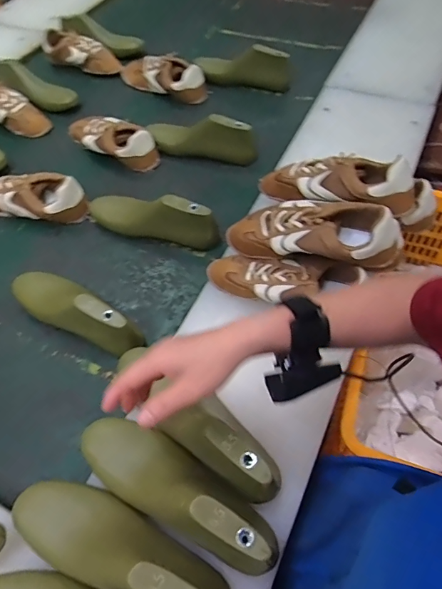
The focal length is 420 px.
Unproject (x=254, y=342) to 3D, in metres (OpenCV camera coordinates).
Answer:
(0.029, 0.041, 0.358)

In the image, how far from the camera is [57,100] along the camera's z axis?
1.069 m

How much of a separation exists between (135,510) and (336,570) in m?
0.237

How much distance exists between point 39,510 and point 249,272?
1.317 feet

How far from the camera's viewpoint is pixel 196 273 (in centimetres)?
74.6

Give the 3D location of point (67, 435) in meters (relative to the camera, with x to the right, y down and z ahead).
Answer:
(-0.221, 0.203, 0.604)

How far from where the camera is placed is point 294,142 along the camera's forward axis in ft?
3.375

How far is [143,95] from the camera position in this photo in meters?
1.153

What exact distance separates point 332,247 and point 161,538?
0.400 m

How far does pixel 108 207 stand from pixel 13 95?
0.509 m

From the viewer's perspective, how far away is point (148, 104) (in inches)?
46.12

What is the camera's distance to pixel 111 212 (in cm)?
76.6

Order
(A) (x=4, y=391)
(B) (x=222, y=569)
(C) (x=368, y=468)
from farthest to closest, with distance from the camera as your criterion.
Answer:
(A) (x=4, y=391), (C) (x=368, y=468), (B) (x=222, y=569)

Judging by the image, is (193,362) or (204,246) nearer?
(193,362)

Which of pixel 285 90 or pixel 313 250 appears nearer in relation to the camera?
pixel 313 250

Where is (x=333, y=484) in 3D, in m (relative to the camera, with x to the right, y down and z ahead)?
(0.147, 0.249, 0.550)

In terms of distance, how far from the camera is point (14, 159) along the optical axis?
1.039 metres

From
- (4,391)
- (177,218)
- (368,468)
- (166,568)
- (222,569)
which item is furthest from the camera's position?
(177,218)

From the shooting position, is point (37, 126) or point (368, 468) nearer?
point (368, 468)

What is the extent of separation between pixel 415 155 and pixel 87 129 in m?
0.769

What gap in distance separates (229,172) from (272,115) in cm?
26.4

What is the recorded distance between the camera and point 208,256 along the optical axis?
769mm

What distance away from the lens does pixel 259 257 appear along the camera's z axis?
0.644 m
